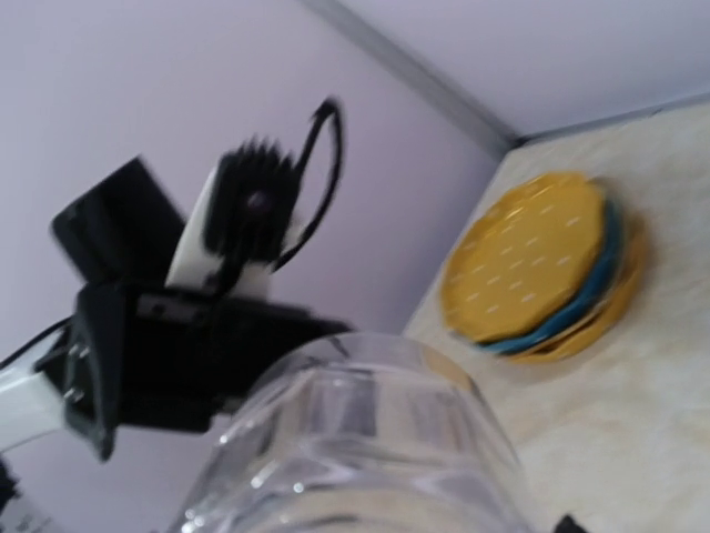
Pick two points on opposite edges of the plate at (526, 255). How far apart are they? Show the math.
Physical span ≈ 18.6 cm
Edges: (454, 329), (596, 187)
Apparent span = √((596 - 454)² + (329 - 187)²) = 201 px
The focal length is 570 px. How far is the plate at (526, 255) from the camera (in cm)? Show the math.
Distance from the camera = focal length × physical span / apparent span = 570 × 18.6 / 201 = 52.7 cm
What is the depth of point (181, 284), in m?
0.274
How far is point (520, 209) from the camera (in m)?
0.581
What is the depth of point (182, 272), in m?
0.272
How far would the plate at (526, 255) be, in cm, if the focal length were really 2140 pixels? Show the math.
Distance from the camera = focal length × physical span / apparent span = 2140 × 18.6 / 201 = 198.0 cm
